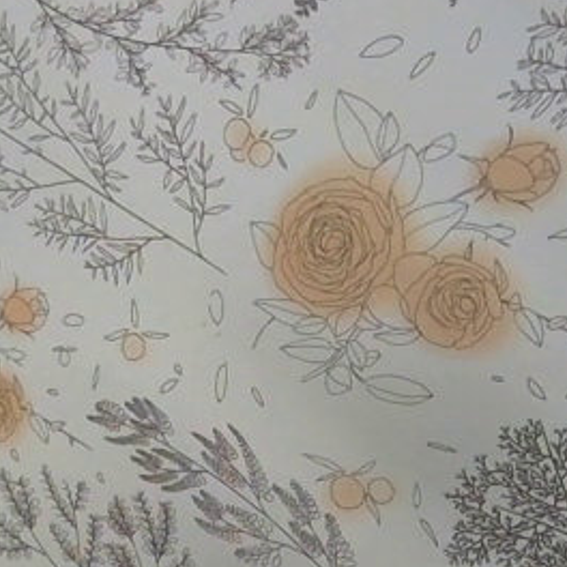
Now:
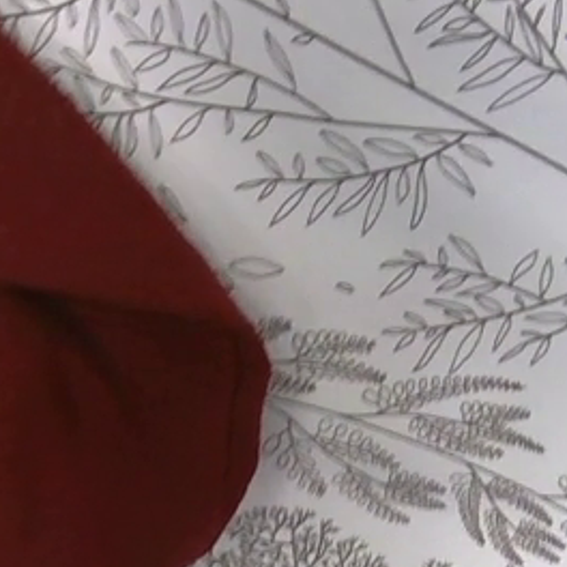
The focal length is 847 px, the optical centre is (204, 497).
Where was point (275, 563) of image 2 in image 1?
out of view
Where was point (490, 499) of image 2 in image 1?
out of view
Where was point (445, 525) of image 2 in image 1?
out of view
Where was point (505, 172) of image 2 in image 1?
out of view
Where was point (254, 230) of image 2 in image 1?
out of view
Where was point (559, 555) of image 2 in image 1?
out of view
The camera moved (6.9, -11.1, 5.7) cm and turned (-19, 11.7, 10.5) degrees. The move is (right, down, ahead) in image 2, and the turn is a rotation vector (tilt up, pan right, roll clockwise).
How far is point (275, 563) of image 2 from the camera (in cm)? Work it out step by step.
Same point in image 1: out of view, so can't triangulate
Depth by eye ≈ 18.3 cm
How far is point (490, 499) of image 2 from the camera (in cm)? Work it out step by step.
Same point in image 1: out of view, so can't triangulate
Depth by eye ≈ 16.7 cm
